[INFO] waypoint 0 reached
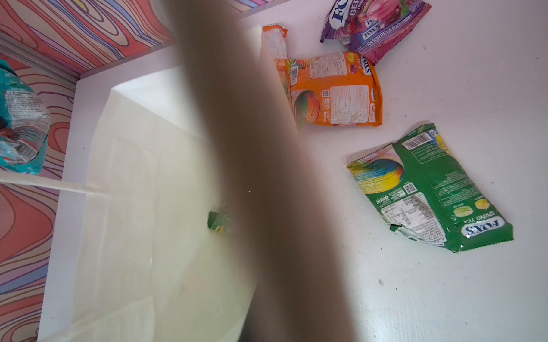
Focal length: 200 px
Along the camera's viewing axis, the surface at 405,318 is 11.1 inches out.
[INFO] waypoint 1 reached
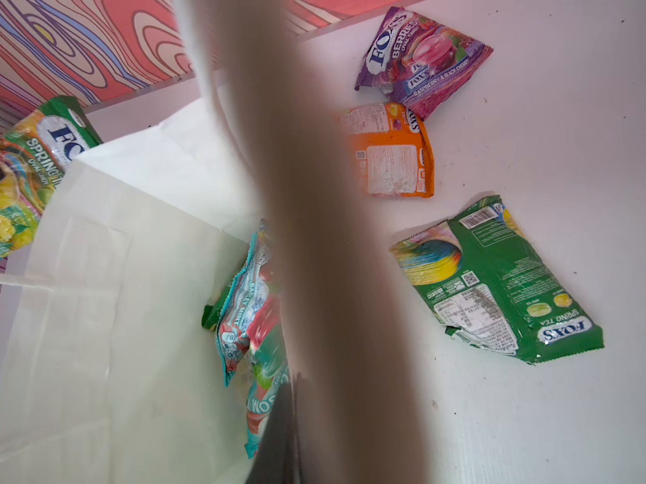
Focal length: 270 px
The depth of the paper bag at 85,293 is 5.9 inches.
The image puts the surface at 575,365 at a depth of 11.8 inches.
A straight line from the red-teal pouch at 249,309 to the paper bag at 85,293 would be 4.4 inches long.
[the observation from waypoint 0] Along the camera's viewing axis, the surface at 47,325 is 18.8 inches out.
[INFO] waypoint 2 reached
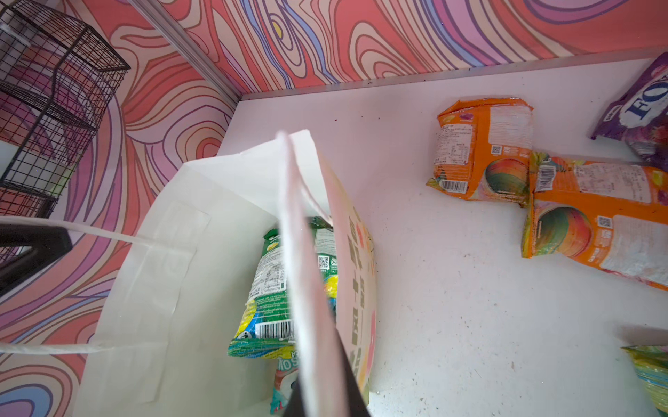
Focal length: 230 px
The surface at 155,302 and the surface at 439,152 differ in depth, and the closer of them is the surface at 155,302.
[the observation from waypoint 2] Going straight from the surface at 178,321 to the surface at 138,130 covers 20.6 inches.
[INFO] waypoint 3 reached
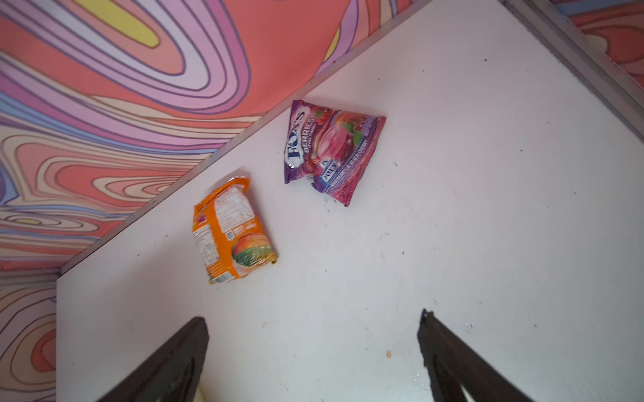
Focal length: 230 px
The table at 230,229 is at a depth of 14.0 inches.
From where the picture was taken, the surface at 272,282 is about 14.0 inches away.
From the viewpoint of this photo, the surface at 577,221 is 9.0 inches away.
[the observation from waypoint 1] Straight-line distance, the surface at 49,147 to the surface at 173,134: 10.1 inches.
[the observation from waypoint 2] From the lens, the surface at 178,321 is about 8.8 inches away.
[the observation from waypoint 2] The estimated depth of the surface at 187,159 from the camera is 26.0 inches.
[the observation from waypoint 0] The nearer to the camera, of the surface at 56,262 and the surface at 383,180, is the surface at 383,180.
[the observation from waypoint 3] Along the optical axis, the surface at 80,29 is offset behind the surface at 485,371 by 7.6 inches.
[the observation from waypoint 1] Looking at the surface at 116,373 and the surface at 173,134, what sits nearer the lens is the surface at 173,134.
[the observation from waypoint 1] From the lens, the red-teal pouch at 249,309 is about 8.6 inches away.
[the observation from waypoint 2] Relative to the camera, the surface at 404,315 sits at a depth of 13.2 inches.
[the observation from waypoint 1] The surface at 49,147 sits 10.3 inches from the camera.
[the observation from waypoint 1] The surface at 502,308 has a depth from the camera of 11.4 inches.
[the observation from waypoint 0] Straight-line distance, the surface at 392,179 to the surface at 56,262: 31.5 inches.
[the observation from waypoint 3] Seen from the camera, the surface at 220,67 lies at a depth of 13.5 inches.
